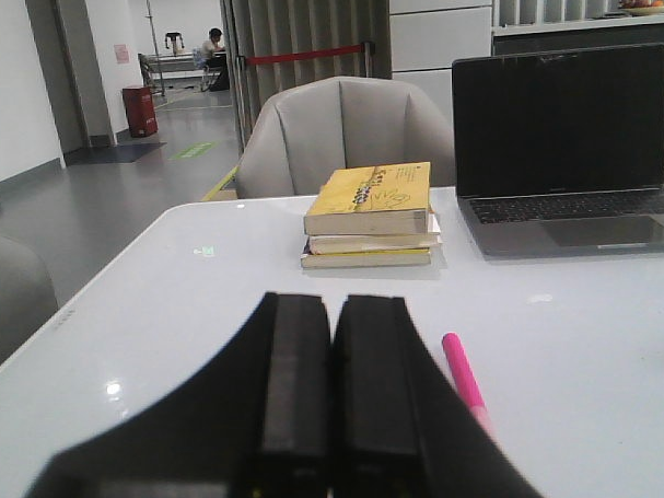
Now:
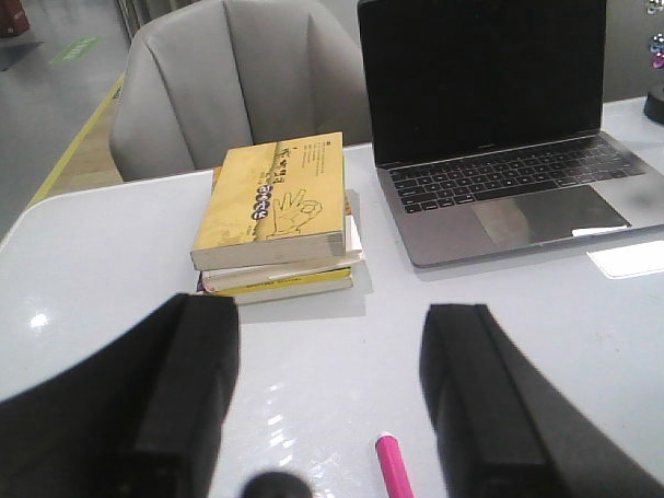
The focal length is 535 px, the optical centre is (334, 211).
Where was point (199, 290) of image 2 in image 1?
[305, 253]
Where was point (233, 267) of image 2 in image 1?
[334, 234]
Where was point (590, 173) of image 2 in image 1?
[650, 209]
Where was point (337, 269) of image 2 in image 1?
[418, 248]
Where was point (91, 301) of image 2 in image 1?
[217, 259]
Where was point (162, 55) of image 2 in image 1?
[285, 116]
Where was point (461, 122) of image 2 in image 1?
[534, 165]
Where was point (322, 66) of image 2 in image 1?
[415, 134]
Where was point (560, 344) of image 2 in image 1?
[609, 306]
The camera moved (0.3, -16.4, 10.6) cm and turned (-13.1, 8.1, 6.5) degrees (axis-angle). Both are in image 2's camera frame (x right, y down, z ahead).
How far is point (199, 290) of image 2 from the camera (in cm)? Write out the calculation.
Match in image 1: (305, 253)
Lens distortion: small
Corrected for the turn = (305, 253) rotated by (13.1, -8.1, -6.5) degrees = (225, 137)
Shift in y = 137 - 290 = -153 px
Pixels from centre = 137 - 211 = -74 px
Depth = (focal length * move down - pixels from centre * move ahead) / shift = (535 * (-16.4) - (-74) * 10.6) / (-153) = (-8774 - (-784.4)) / (-153) = -7989.6 / (-153) = 52.2 cm
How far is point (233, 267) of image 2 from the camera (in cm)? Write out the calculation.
Match in image 1: (334, 234)
Lens distortion: small
Corrected for the turn = (334, 234) rotated by (13.1, -8.1, -6.5) degrees = (253, 114)
Shift in y = 114 - 267 = -153 px
Pixels from centre = 114 - 211 = -97 px
Depth = (focal length * move down - pixels from centre * move ahead) / shift = (535 * (-16.4) - (-97) * 10.6) / (-153) = (-8774 - (-1028.2)) / (-153) = -7745.8 / (-153) = 50.6 cm
